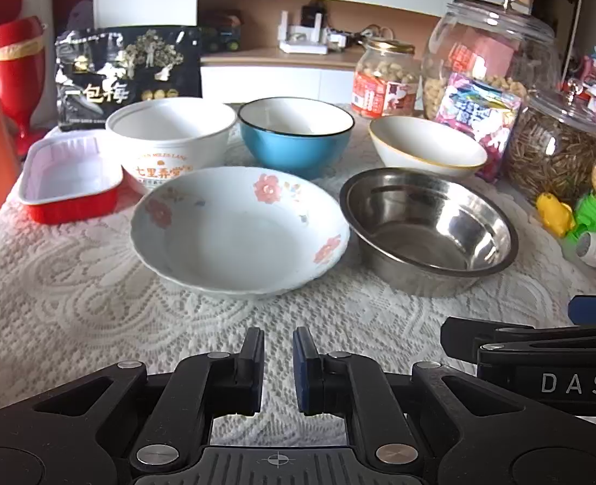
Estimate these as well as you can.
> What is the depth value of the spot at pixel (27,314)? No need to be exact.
Approx. 11 inches
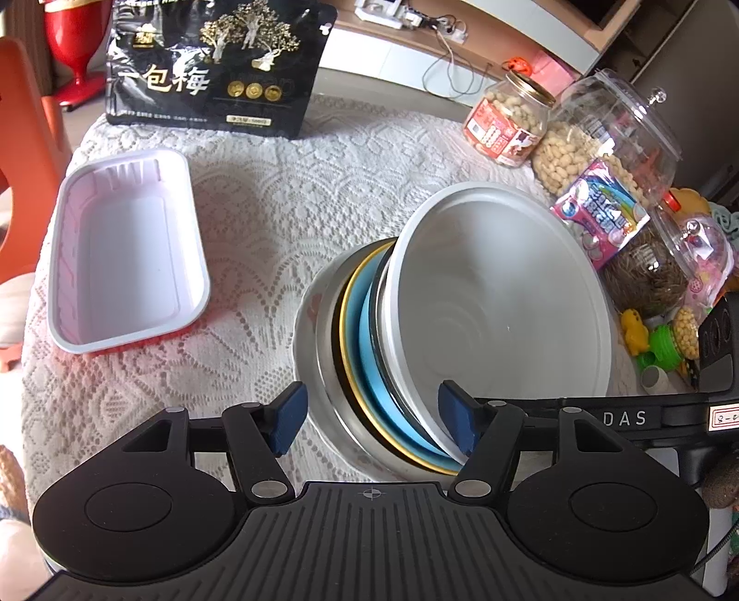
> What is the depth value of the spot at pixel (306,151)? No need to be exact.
Approx. 14 inches
